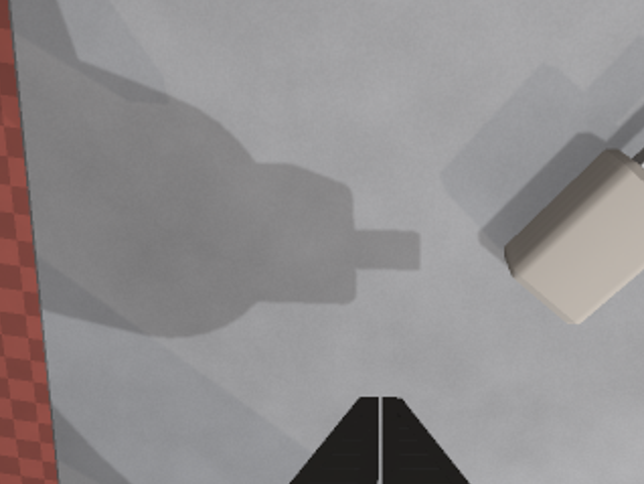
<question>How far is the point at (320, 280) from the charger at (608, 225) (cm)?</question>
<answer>They're about 7.9 centimeters apart.</answer>
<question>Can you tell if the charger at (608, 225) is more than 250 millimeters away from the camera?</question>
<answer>nope</answer>
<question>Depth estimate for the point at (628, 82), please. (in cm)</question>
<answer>The camera is 14.2 centimeters from the point at (628, 82).</answer>
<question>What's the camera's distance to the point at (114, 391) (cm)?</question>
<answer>It's roughly 19.8 centimeters from the lens.</answer>
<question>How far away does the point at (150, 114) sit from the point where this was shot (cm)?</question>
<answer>It's 16.2 centimeters away.</answer>
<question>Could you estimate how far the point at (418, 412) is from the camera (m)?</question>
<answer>Roughly 0.187 meters.</answer>
